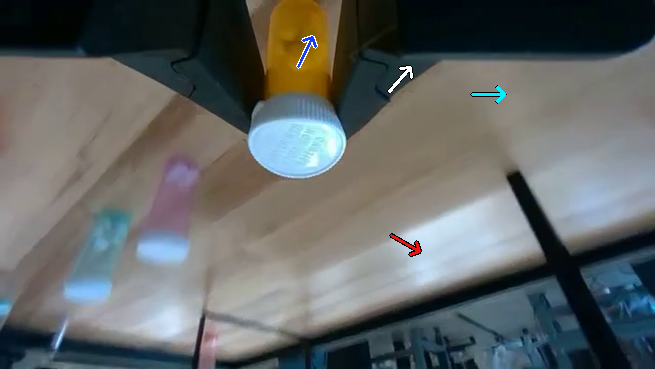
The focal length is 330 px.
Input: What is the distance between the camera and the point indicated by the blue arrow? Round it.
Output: 10 cm
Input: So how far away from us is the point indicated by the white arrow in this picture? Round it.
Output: 6 cm
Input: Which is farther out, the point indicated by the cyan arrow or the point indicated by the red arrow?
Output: the point indicated by the red arrow
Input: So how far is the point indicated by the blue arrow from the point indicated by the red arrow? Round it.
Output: 28 cm
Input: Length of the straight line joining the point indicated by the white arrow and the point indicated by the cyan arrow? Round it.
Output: 16 cm
